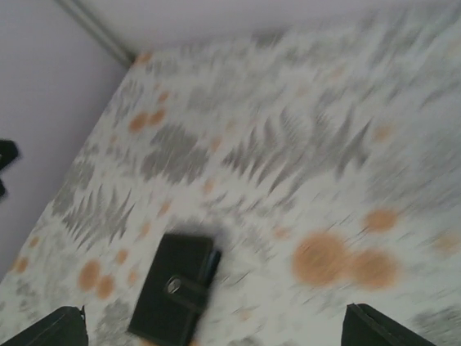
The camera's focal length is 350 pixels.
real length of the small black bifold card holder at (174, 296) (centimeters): 10
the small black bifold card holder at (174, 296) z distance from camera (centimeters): 32
